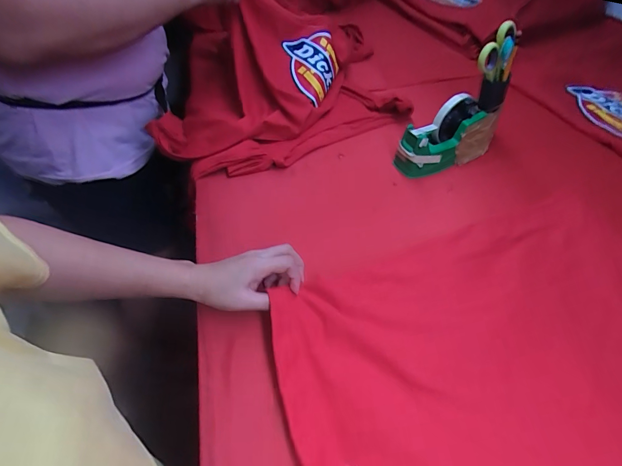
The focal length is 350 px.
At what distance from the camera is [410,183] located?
1.845 feet

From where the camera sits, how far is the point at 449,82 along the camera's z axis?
747 millimetres

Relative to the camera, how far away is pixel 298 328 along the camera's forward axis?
15.54 inches

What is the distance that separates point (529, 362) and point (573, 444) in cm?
7.2

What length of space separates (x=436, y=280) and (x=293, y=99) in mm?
416

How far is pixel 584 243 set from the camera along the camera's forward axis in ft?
1.48

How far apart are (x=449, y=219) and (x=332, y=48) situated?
0.42m

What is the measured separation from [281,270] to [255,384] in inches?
4.92

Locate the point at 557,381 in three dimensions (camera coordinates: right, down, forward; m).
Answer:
(0.242, 0.145, 0.341)

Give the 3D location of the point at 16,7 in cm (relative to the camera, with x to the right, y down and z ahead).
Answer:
(-33.2, -25.5, 39.2)

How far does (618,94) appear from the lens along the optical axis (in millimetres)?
679

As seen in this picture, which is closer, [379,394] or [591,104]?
[379,394]

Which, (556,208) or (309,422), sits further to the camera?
(556,208)

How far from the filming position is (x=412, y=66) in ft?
2.85

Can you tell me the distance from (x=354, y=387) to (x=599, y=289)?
12.37 inches

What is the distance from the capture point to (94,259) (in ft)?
1.18

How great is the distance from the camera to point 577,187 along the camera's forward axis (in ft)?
1.69

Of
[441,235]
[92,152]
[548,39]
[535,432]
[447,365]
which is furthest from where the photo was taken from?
[548,39]

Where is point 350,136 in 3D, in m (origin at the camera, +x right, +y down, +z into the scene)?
(0.074, -0.179, 0.645)

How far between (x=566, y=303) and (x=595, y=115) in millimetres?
453

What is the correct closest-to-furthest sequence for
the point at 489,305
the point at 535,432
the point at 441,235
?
1. the point at 535,432
2. the point at 489,305
3. the point at 441,235

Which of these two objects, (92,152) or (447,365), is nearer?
(447,365)

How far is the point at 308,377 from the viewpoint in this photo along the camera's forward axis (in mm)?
368
